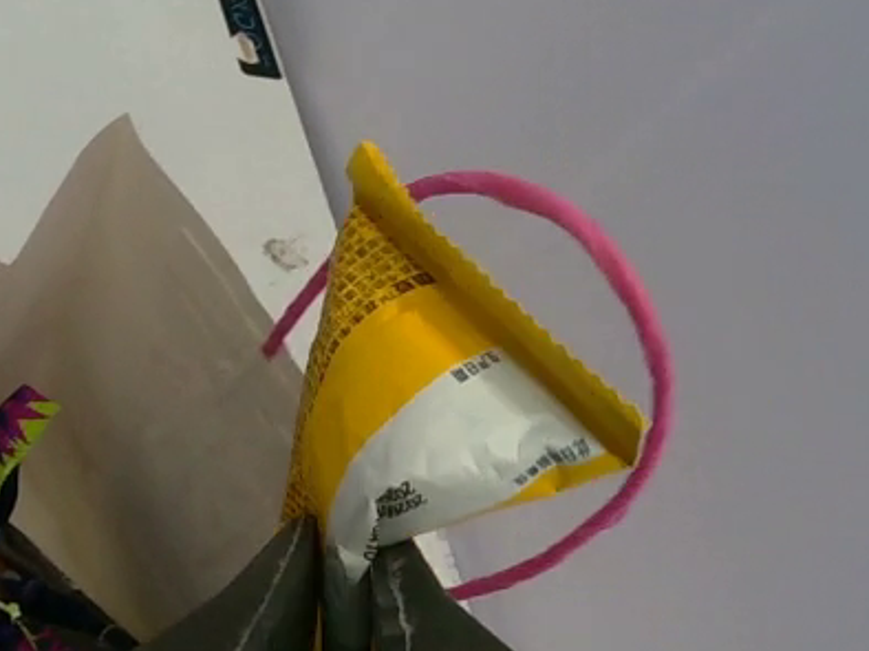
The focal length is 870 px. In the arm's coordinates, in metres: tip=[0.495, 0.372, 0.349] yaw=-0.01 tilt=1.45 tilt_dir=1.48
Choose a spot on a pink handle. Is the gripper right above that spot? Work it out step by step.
Pink handle: pixel (651, 343)
Spot straight below the gripper: (343, 539)
Offset right in the image ≈ 0.230 m
Offset up in the image ≈ 0.203 m
Image right, in the arm's axes = (cos(yaw), sin(yaw)) = (cos(-0.01), sin(-0.01)) = (1.000, -0.010)
Image up, in the arm's axes = (-sin(yaw), cos(yaw)) = (0.010, 1.000)
Move = offset right * image right + offset up * image up = 0.230 * (1.000, -0.010) + 0.203 * (0.010, 1.000) = (0.232, 0.201) m
New position = tip + move = (0.495, 0.372) + (0.232, 0.201) = (0.727, 0.573) m
Length of the move = sqrt(0.232^2 + 0.201^2) = 0.307 m
Lined up (within 0.02 m)? 0.307 >= 0.02, so no
